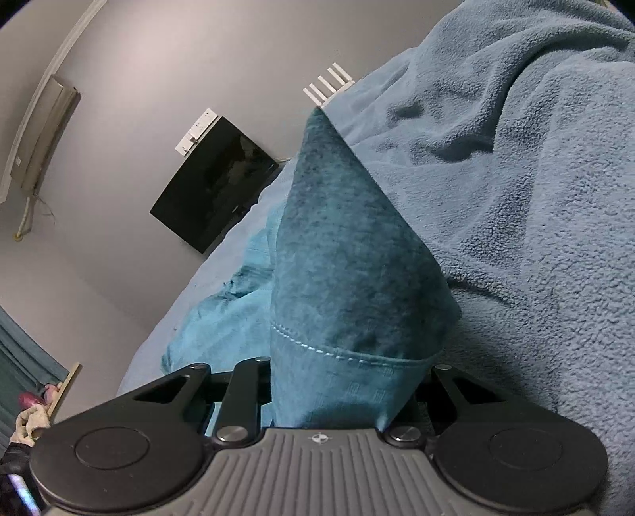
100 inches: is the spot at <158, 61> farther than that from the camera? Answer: no
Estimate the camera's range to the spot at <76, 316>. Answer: The camera is 184.6 centimetres from the spot at <76, 316>.
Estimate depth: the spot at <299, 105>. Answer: 161.7 centimetres.
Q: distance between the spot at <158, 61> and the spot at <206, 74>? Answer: Best guess: 41.7 centimetres.
